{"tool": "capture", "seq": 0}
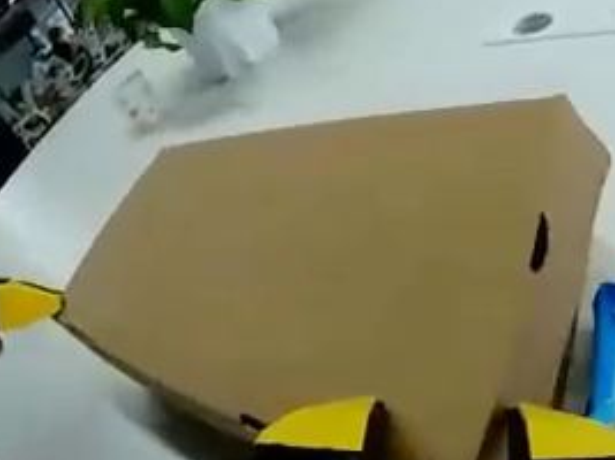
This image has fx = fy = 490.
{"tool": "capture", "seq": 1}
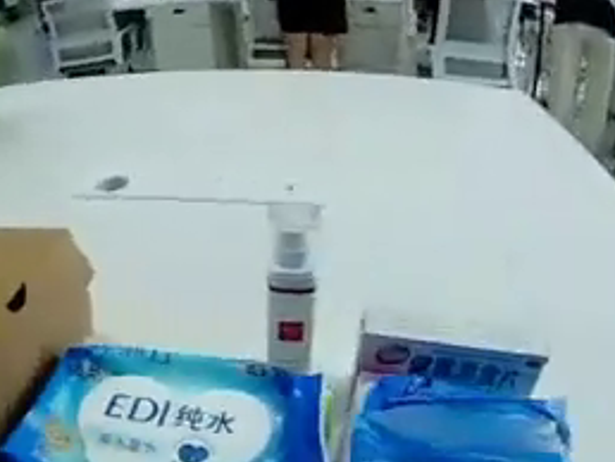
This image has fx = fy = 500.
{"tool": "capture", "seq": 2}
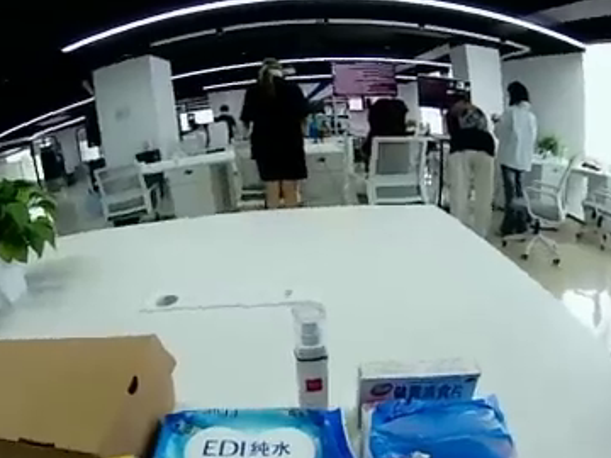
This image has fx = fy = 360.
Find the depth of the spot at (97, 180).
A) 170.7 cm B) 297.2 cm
B
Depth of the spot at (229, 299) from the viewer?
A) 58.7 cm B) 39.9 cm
A
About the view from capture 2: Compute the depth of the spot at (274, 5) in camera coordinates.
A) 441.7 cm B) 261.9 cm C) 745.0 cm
A
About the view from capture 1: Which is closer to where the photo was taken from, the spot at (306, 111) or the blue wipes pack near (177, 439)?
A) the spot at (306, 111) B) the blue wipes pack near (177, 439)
B
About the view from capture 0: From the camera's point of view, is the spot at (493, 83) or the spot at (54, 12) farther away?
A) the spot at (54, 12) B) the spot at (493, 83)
A
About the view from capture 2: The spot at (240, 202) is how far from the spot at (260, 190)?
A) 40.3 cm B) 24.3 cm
B
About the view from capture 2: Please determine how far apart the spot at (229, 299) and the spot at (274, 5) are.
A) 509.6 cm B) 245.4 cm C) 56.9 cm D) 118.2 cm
A
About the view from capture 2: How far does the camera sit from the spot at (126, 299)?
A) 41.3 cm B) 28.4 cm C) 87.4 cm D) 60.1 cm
D
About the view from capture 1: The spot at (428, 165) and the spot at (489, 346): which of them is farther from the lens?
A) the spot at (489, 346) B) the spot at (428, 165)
B
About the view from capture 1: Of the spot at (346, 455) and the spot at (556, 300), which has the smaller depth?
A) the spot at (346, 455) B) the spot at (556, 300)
A
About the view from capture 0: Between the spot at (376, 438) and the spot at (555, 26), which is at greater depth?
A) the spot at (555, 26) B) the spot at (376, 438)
A
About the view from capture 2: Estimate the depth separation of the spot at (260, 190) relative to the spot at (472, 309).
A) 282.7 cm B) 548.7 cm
A
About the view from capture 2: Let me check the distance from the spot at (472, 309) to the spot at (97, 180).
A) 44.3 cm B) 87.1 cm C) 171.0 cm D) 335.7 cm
D
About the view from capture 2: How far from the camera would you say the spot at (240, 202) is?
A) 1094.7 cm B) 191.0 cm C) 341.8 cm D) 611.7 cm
C
